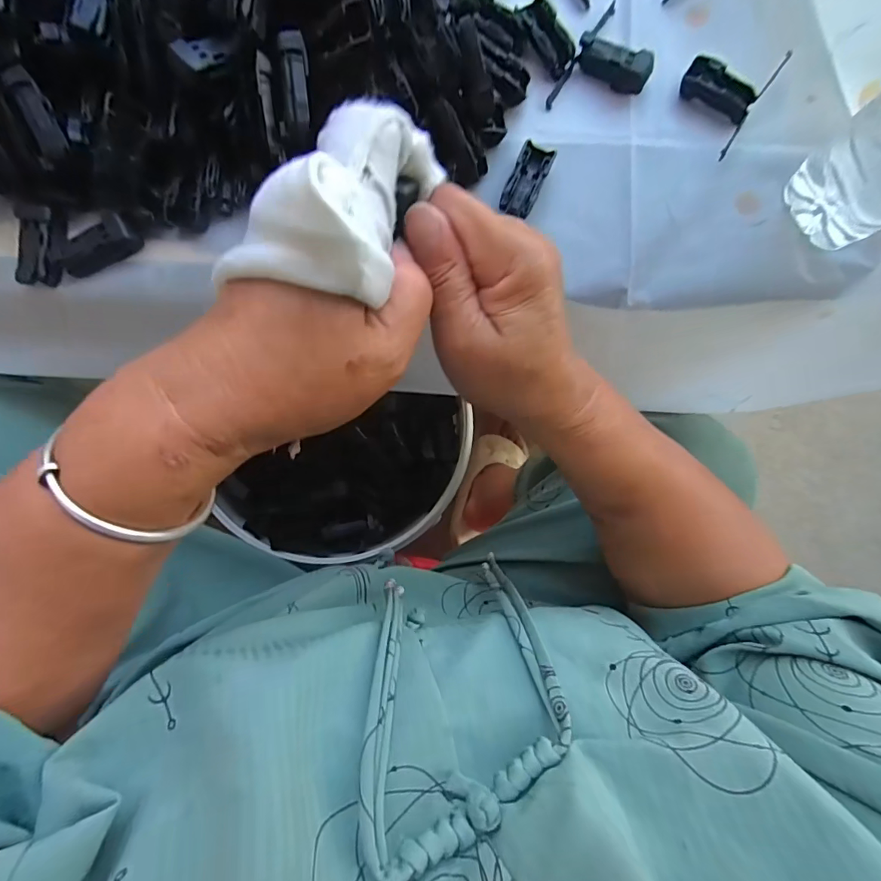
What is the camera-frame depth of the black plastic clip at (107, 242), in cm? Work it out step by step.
Edges: (65, 273), (129, 227)
Actual size across the line of sight ≈ 4.6 cm
Size in the image = √((129 - 65)² + (273 - 227)²) = 79 px
Focal length ≈ 450 px
Depth = focal length · actual size / size in the image = 450 · 4.6 / 79 = 26.2 cm
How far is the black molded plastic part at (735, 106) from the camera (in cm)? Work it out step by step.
Edges: (791, 50), (717, 160)
Actual size across the line of sight ≈ 8.3 cm
Size in the image = √((791 - 717)² + (160 - 50)²) = 133 px
Depth = focal length · actual size / size in the image = 450 · 8.3 / 133 = 28.1 cm
